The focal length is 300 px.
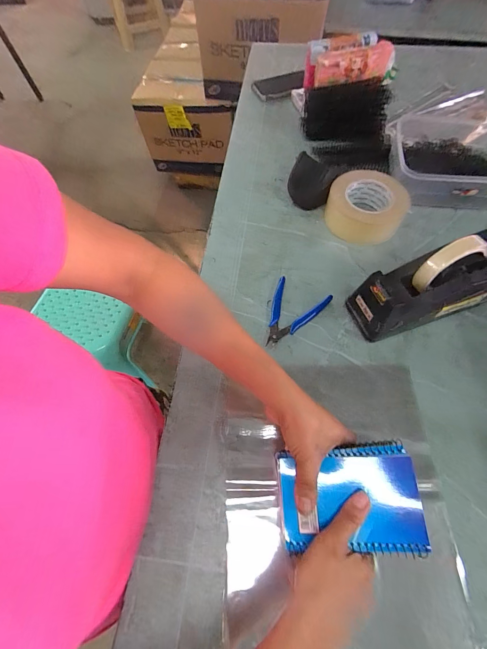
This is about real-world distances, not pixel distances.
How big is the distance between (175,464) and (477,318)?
0.49m

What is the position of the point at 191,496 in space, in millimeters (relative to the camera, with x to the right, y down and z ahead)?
(-62, 207, 358)

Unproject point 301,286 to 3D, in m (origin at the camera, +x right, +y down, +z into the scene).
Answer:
(0.095, -0.063, 0.489)

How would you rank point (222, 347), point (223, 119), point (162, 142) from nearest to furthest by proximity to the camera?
point (222, 347) → point (223, 119) → point (162, 142)

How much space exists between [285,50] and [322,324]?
91.2cm

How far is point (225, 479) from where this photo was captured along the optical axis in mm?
367

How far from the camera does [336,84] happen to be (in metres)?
0.66

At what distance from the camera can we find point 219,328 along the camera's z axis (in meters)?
0.30

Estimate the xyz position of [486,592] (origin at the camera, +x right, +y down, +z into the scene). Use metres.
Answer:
(0.257, 0.282, 0.315)

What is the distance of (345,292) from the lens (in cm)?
47.8

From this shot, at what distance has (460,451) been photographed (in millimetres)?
378

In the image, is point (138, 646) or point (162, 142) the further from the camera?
point (162, 142)

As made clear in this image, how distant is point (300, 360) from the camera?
432 millimetres

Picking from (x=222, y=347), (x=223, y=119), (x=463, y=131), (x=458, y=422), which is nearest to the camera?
(x=222, y=347)

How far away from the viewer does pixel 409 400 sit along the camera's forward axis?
0.41 m

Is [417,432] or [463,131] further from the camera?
[463,131]

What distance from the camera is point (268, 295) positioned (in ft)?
1.58

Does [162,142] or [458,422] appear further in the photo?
[162,142]

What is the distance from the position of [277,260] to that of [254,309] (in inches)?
4.07

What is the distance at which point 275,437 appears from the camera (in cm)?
38.2

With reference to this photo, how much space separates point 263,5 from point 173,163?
0.80 metres

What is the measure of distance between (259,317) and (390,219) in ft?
0.86

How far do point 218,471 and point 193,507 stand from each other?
0.05m
